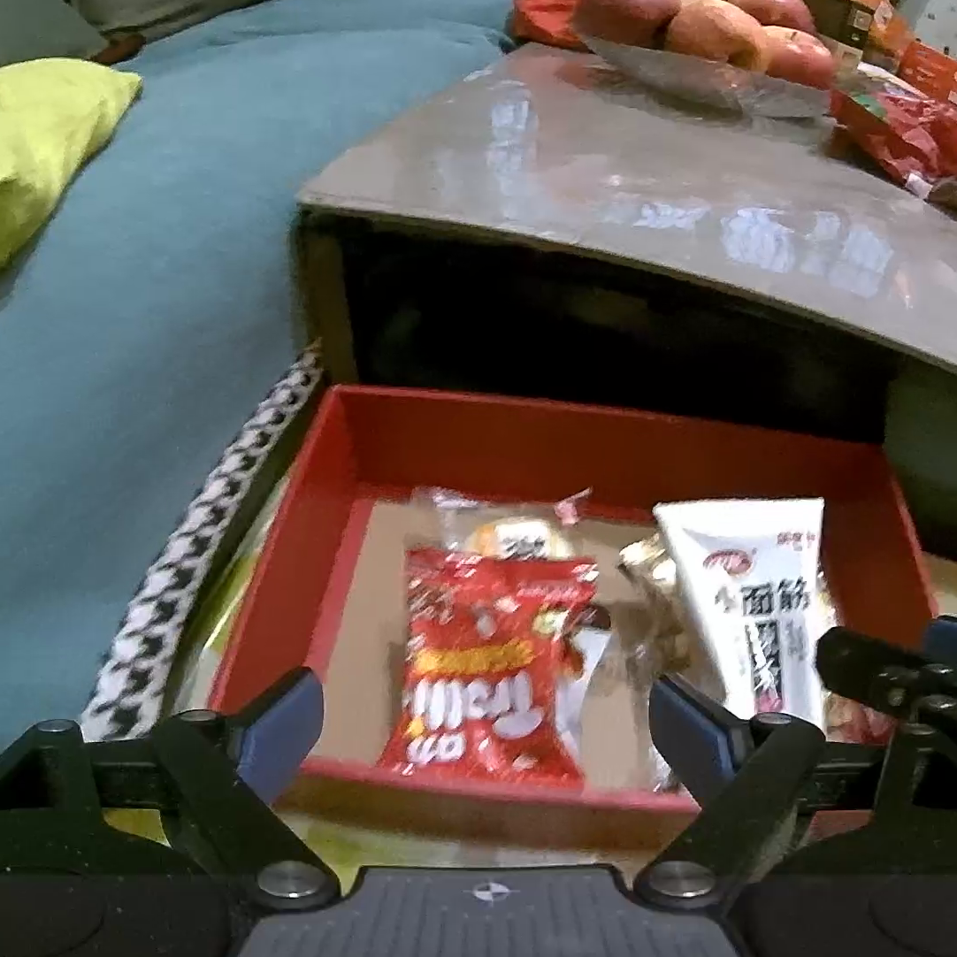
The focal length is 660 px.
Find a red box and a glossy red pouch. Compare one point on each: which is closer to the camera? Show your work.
Red box: at (371, 447), depth ≈ 33.8 cm
Glossy red pouch: at (489, 650), depth ≈ 24.4 cm
Comparison: 24.4 < 33.8
Closer to the camera: glossy red pouch
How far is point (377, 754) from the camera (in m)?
0.269
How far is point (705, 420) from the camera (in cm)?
30.3
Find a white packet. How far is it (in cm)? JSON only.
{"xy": [749, 558], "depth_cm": 25.9}
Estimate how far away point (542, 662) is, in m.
0.234
